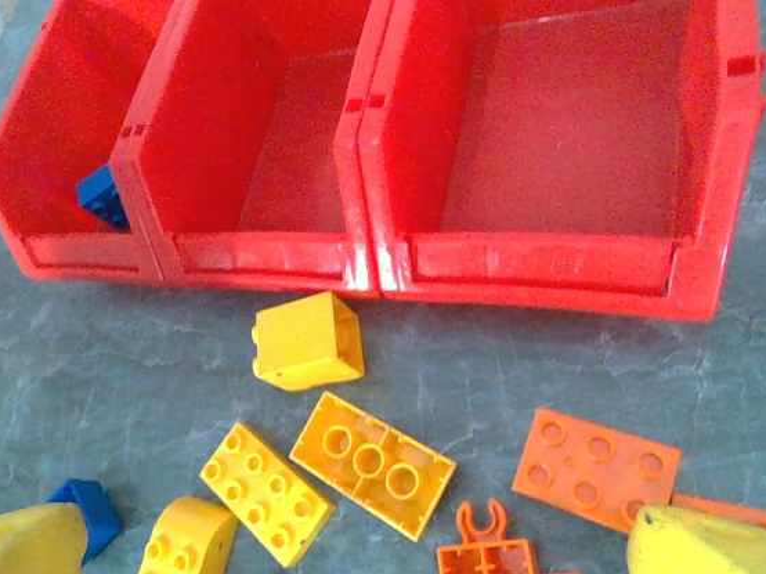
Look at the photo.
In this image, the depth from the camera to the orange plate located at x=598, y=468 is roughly 183 millimetres.
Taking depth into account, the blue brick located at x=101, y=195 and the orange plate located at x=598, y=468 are 304 millimetres apart.
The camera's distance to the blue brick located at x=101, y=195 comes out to 325 millimetres.
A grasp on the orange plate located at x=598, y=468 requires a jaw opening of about 32 millimetres.
